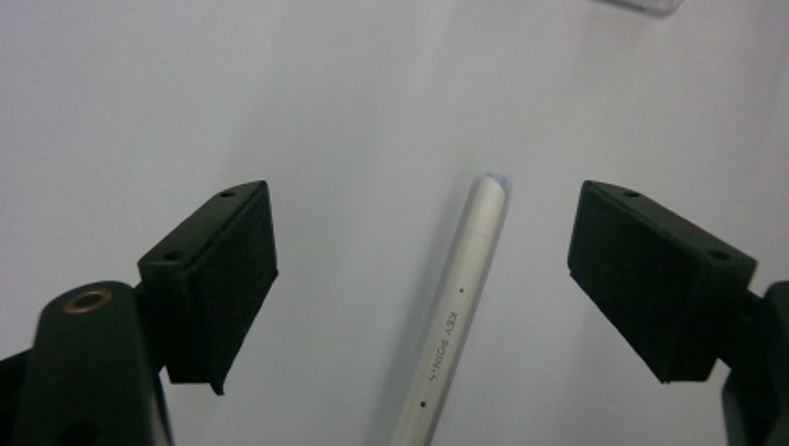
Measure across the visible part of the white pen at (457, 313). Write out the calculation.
Actual span: about 1.6 cm
Endpoints: (436, 307), (471, 318)
Apparent span = sqrt((471 - 436)^2 + (318 - 307)^2) = 37 px
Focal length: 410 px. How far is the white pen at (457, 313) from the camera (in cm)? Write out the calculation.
Distance = focal length * actual span / apparent span = 410 * 1.6 / 37 = 17.7 cm
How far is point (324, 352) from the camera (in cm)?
18.2
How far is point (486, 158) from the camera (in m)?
0.19
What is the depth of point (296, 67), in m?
0.20
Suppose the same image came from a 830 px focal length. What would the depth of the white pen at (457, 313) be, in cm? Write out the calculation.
Distance = focal length * actual span / apparent span = 830 * 1.6 / 37 = 35.9 cm
